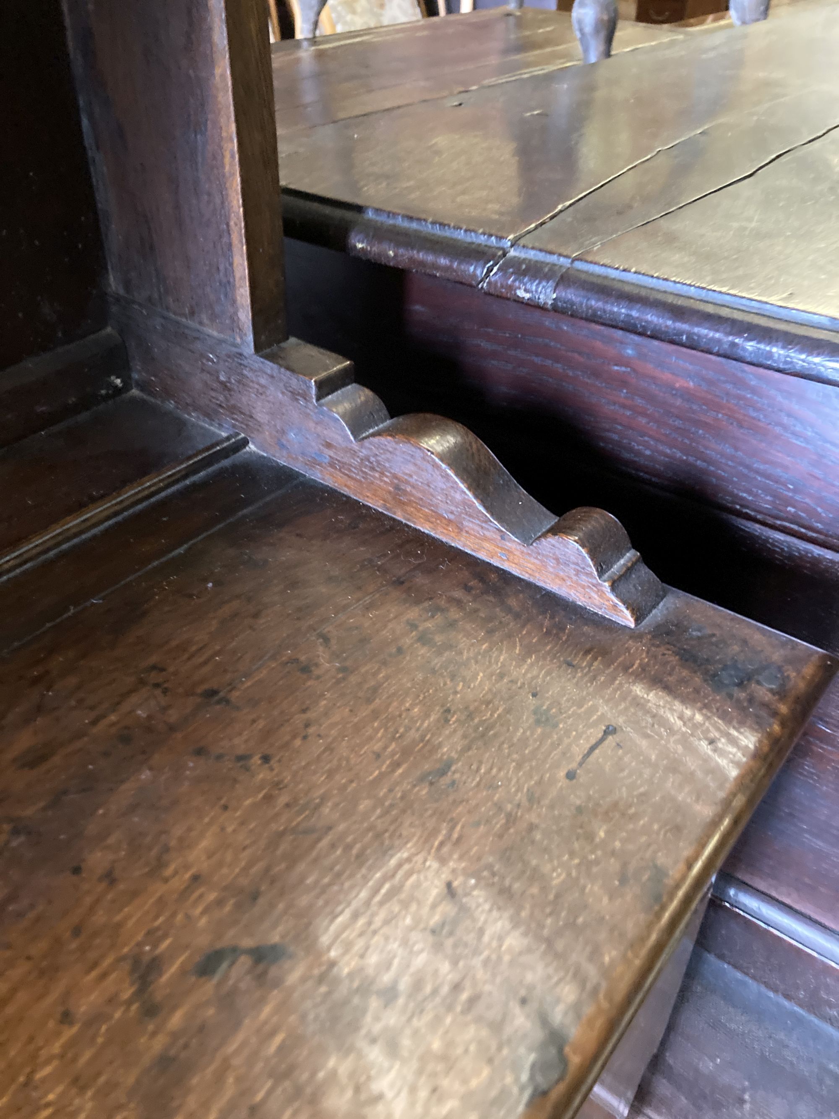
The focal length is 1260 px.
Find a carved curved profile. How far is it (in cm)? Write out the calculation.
Pixel: (457, 490)
Endpoints: (262, 356), (655, 604)
Apparent size = √((655 - 262)² + (604 - 356)²) = 465 px
True size ≈ 18.0 cm
Distance = focal length × true size / apparent size = 1260 × 18.0 / 465 = 48.8 cm
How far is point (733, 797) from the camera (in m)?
0.415
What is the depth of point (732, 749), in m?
0.426
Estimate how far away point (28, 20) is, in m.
0.488
